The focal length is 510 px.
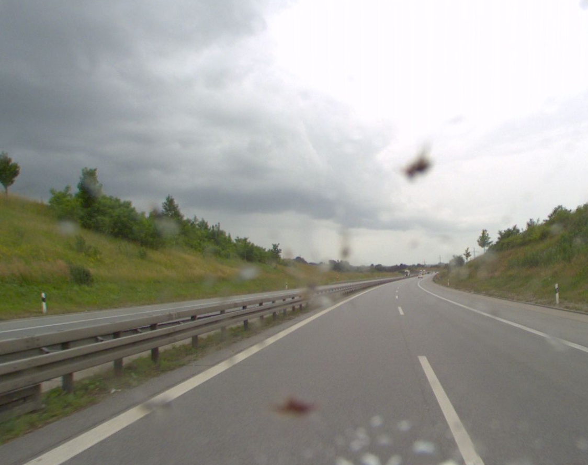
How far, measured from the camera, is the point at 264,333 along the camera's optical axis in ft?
47.7

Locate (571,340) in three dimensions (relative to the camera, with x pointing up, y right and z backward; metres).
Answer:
(-2.51, 6.63, -10.95)

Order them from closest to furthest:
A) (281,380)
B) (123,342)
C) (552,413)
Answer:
(552,413), (281,380), (123,342)

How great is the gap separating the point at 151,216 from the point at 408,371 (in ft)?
249

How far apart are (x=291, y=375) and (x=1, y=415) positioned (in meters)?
3.66

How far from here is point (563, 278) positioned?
31.2m

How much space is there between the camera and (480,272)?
74.2 m

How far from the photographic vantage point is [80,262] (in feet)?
149

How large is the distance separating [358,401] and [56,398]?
3.87 meters

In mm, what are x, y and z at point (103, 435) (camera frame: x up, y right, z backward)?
(-1973, -1793, -5227)

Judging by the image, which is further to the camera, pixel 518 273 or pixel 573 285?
pixel 518 273

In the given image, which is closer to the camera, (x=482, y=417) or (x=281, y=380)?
(x=482, y=417)

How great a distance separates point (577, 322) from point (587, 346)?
20.4 ft

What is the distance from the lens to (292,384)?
24.2 feet

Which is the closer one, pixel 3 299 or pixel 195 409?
pixel 195 409

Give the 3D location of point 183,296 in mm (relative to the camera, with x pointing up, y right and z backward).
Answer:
(-5956, -9593, -48763)

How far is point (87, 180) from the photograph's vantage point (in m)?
64.0

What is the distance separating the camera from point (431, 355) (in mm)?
9411

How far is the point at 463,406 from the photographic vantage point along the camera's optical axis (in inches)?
218

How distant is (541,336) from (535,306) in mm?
13831

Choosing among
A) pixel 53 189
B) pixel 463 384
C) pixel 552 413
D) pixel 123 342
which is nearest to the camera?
pixel 552 413

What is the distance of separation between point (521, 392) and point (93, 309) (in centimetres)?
3118

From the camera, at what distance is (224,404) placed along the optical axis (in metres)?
6.36
